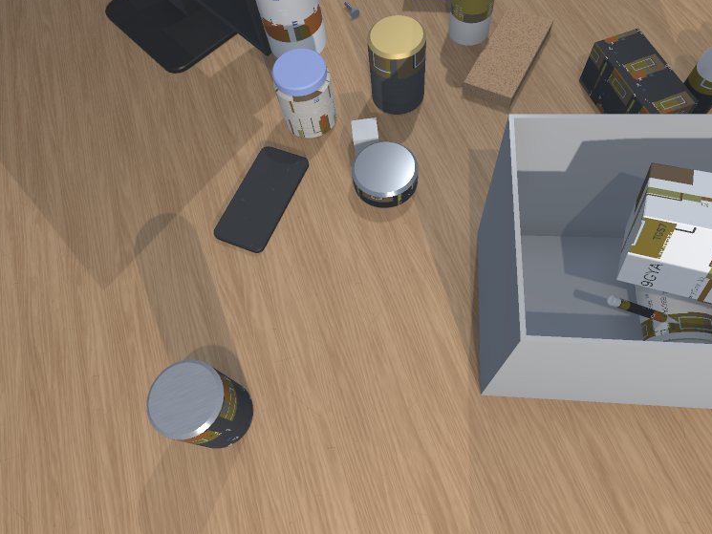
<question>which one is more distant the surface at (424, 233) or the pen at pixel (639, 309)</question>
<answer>surface at (424, 233)</answer>
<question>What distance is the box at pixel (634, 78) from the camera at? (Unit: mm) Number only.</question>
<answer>627</answer>
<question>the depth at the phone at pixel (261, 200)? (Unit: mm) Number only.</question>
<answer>680</answer>
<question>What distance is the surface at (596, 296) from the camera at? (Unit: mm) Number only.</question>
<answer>591</answer>
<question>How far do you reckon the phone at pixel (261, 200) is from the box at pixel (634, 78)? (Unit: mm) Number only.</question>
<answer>490</answer>
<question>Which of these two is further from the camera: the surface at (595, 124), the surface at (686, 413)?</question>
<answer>surface at (686, 413)</answer>
